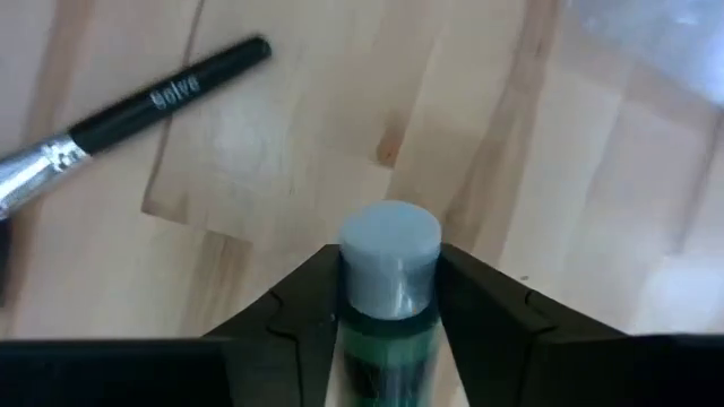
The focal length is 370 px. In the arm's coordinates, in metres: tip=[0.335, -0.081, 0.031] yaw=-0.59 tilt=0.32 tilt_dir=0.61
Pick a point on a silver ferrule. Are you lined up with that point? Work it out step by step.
Silver ferrule: pixel (34, 169)
Where the gripper would land: (396, 263)
Offset right in the image ≈ -0.115 m
Offset up in the image ≈ 0.028 m
Image right, in the arm's axes = (cos(yaw), sin(yaw)) = (cos(-0.59), sin(-0.59)) = (0.831, -0.556)
Image up, in the arm's axes = (-sin(yaw), cos(yaw)) = (0.556, 0.831)
Move = offset right · image right + offset up · image up = -0.115 · (0.831, -0.556) + 0.028 · (0.556, 0.831) = (-0.080, 0.087) m
New position = tip + move = (0.335, -0.081) + (-0.080, 0.087) = (0.255, 0.006) m
Length of the move = √((-0.080)² + 0.087²) = 0.118 m
Lined up (within 0.02 m)? 0.118 ≥ 0.02, so no
